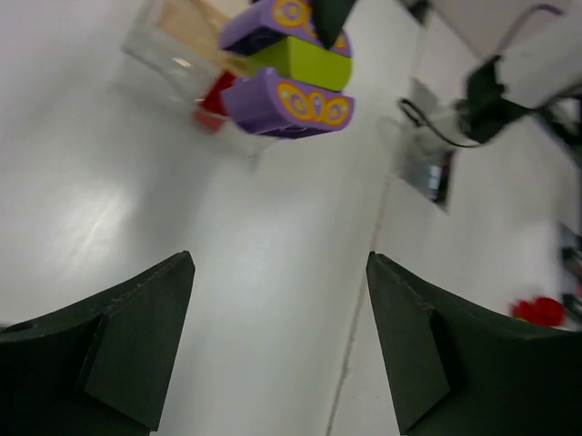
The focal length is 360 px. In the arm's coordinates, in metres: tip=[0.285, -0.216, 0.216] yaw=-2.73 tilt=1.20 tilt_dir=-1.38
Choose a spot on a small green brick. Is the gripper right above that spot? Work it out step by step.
Small green brick: pixel (300, 61)
Going straight down, the gripper lands at: (173, 293)
Gap right in the image ≈ 0.003 m
Gap up in the image ≈ 0.089 m
Image right, in the arm's axes = (cos(yaw), sin(yaw)) = (cos(-2.73), sin(-2.73)) = (-0.916, -0.400)
Image up, in the arm's axes = (-sin(yaw), cos(yaw)) = (0.400, -0.916)
Move = gap right × image right + gap up × image up = 0.003 × (-0.916, -0.400) + 0.089 × (0.400, -0.916) = (0.033, -0.083) m
Target = tip + move = (0.285, -0.216) + (0.033, -0.083) = (0.318, -0.299) m
Length of the move = √(0.033² + (-0.083)²) = 0.089 m
Lined up (within 0.02 m)? 0.089 ≥ 0.02, so no
